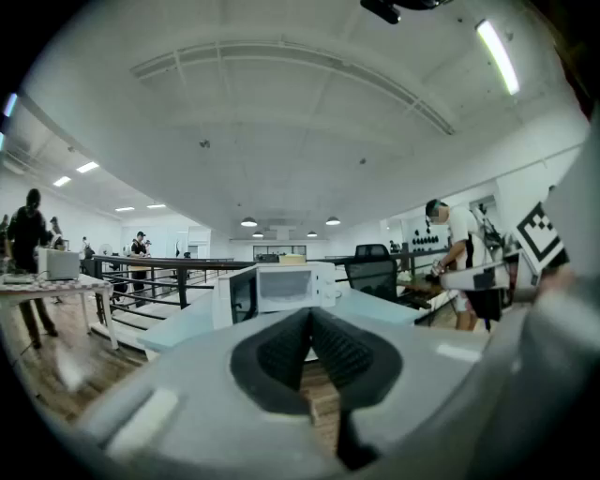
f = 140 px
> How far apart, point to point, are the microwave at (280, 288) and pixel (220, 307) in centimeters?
They're about 52.3 cm apart.
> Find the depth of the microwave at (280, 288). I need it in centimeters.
87.1 cm from the camera.
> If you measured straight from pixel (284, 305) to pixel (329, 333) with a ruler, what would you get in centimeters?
Around 84.8 cm, point to point.
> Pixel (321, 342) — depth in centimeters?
Pixel (321, 342) sits about 9.0 cm away.
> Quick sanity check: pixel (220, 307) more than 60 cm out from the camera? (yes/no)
no
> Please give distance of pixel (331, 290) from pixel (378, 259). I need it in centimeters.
The distance is about 87.4 cm.
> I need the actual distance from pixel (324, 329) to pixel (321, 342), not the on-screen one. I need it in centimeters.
approx 1.4 cm
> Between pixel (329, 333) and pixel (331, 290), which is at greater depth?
Pixel (331, 290), I'd say.
